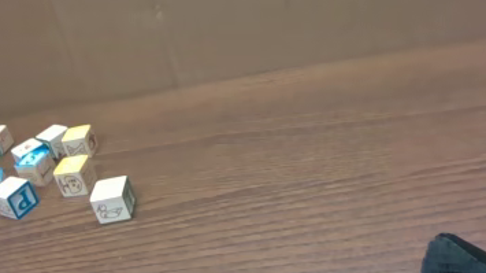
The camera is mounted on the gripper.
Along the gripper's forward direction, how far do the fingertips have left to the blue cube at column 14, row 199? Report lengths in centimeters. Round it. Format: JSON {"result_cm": 29}
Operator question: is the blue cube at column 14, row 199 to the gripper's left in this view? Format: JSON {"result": true}
